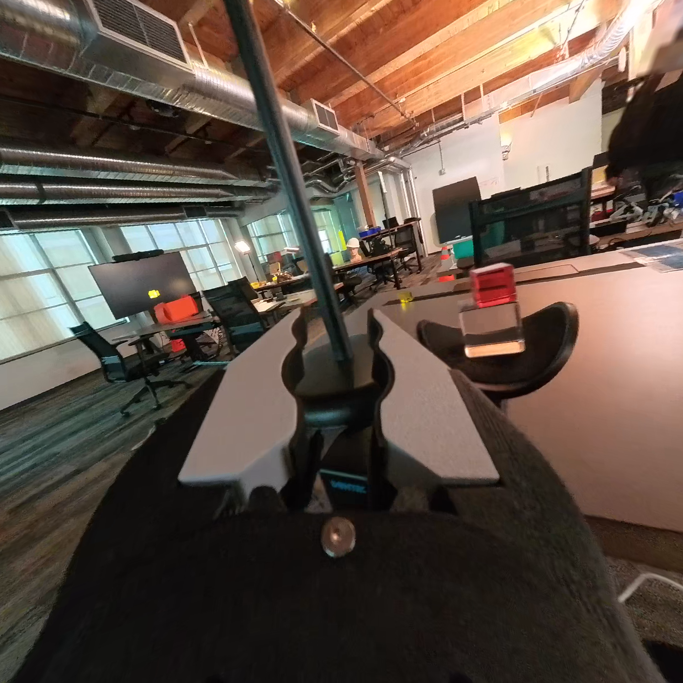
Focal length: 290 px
1. I'd like the distance from the camera to the dark pole located at (284, 177). I need it in m. Tell me briefly.
Its depth is about 0.35 m.
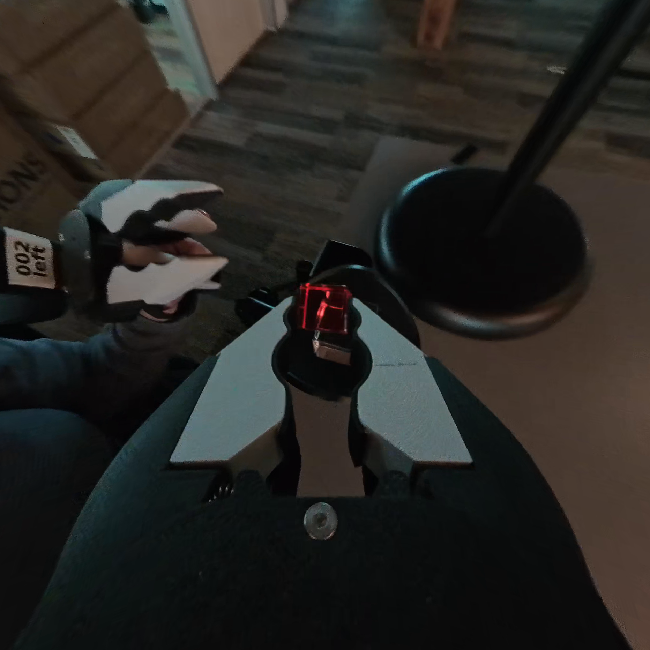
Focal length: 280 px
2. I'd like the distance from the camera to point (413, 162). I need it in m. Tell me briefly.
Its depth is about 0.42 m.
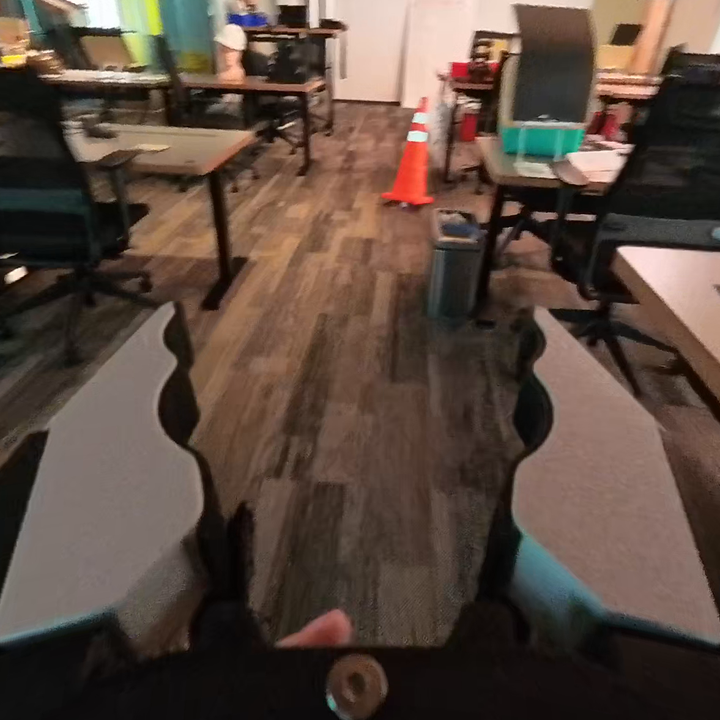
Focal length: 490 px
3. I'd like the distance from the camera to the wood-look floor located at (315, 273). I need it in m. Tell me briefly.
Its depth is about 2.66 m.
